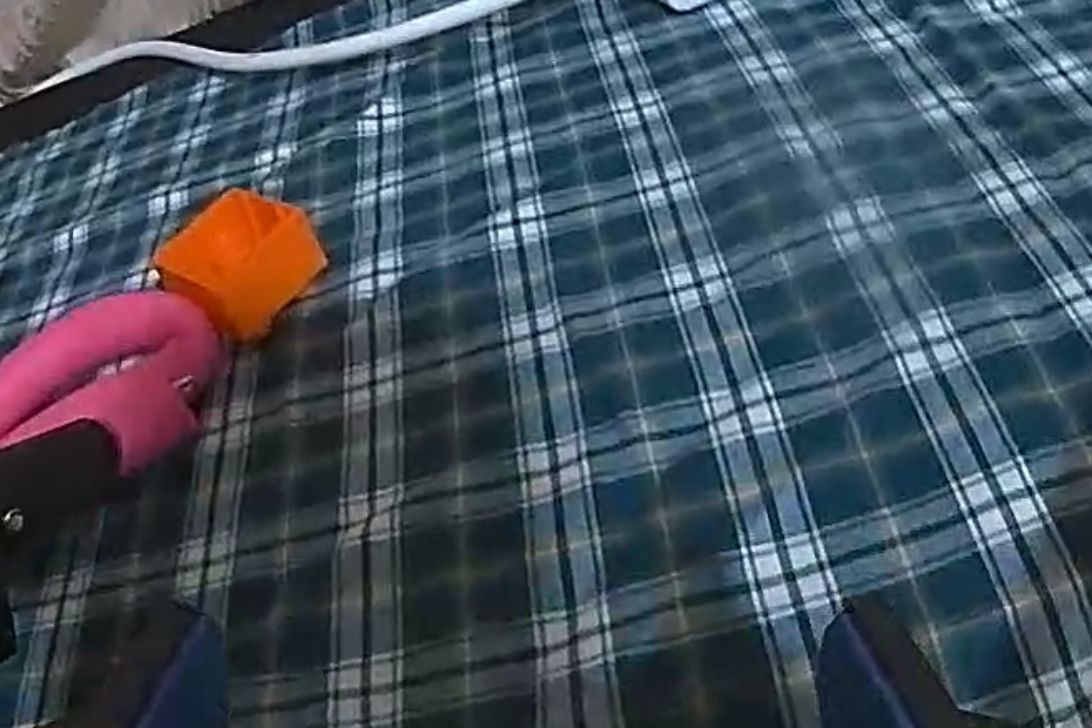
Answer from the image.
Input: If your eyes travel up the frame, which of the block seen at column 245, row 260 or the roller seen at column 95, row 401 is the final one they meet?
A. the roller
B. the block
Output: B.
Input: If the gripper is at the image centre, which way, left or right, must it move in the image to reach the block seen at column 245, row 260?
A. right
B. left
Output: B.
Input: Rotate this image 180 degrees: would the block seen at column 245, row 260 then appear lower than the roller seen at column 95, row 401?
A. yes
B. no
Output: A.
